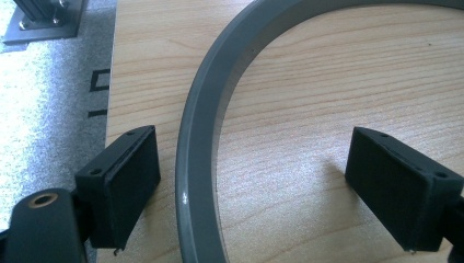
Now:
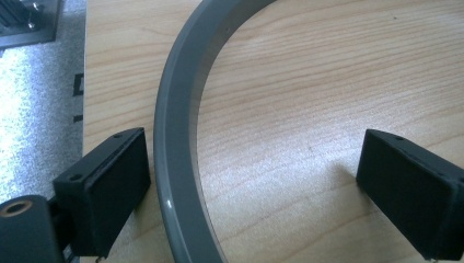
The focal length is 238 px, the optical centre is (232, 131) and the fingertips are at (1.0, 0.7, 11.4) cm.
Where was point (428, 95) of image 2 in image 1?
out of view
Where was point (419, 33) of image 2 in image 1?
[456, 62]
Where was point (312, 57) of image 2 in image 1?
[340, 81]
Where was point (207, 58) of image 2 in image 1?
[236, 70]
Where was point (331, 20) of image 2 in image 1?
[361, 43]
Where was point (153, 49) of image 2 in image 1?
[179, 63]
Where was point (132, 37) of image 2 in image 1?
[159, 49]
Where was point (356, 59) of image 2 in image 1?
[386, 86]
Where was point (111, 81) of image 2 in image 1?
[135, 91]
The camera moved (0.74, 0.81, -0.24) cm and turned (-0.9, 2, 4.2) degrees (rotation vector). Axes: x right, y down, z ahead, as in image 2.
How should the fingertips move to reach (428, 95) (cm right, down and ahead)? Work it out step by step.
Same point in image 1: out of view, so can't triangulate
Depth by eye ≈ 12.1 cm
Right of the camera = (x - centre x) * depth / focal length = (428 - 232) * 12.1 / 238 = 10.0 cm
Down from the camera = (y - centre y) * depth / focal length = (95 - 131) * 12.1 / 238 = -1.8 cm
From the fingertips = (right, down, depth) - fingertips = (10.0, -1.8, 12.1) - (1.0, 0.7, 11.4) = (9.0, -2.5, 0.7) cm
If I closed now, would that point be between the fingertips? no
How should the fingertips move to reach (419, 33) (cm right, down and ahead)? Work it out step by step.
Same point in image 1: (456, 62)
Lens distortion: small
Without the rotation = (456, 62) rotated by (0.9, -2, -4.2) degrees = (436, 45)
Disparity in x = 436 - 419 = 17 px
Pixels from centre = 436 - 232 = 204 px
Depth = (focal length * move right - pixels from centre * move ahead) / disparity = (238 * 0.74 - 204 * (-0.24)) / 17 = (176.12 - (-48.96)) / 17 = 225.08 / 17 = 13.2 cm
Right of the camera = (x - centre x) * depth / focal length = (419 - 232) * 13.2 / 238 = 10.4 cm
Down from the camera = (y - centre y) * depth / focal length = (33 - 131) * 13.2 / 238 = -5.4 cm
From the fingertips = (right, down, depth) - fingertips = (10.4, -5.4, 13.2) - (1.0, 0.7, 11.4) = (9.4, -6.1, 1.8) cm
If I closed now, would that point be between the fingertips? no
